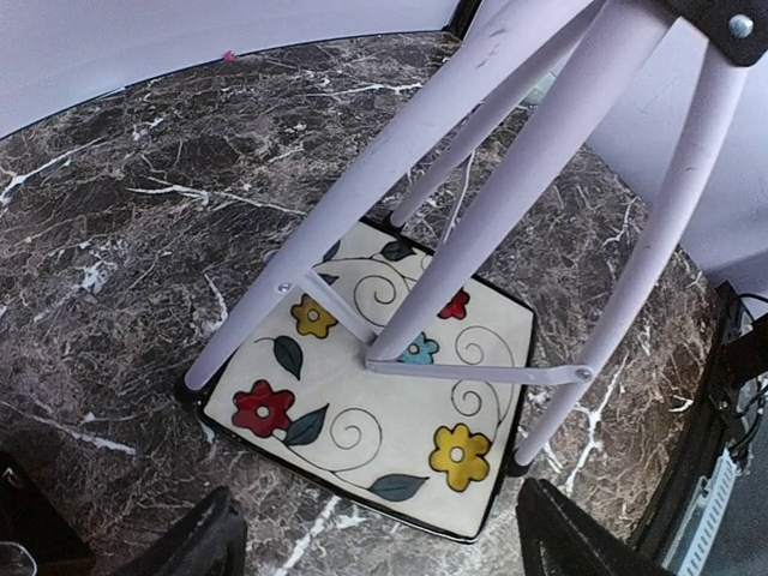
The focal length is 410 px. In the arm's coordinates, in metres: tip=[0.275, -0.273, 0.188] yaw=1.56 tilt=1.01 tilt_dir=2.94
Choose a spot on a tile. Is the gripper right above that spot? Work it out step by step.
Tile: pixel (384, 408)
Spot straight below the gripper: (303, 516)
Gap right in the image ≈ 0.053 m
Gap up in the image ≈ 0.077 m
Image right, in the arm's axes = (cos(yaw), sin(yaw)) = (cos(1.56), sin(1.56)) = (0.011, 1.000)
Image up, in the arm's axes = (-sin(yaw), cos(yaw)) = (-1.000, 0.011)
Move = gap right · image right + gap up · image up = 0.053 · (0.011, 1.000) + 0.077 · (-1.000, 0.011) = (-0.076, 0.054) m
Target = tip + move = (0.275, -0.273) + (-0.076, 0.054) = (0.199, -0.219) m
Length of the move = √((-0.076)² + 0.054²) = 0.093 m
Lined up (within 0.02 m)? 0.093 ≥ 0.02, so no
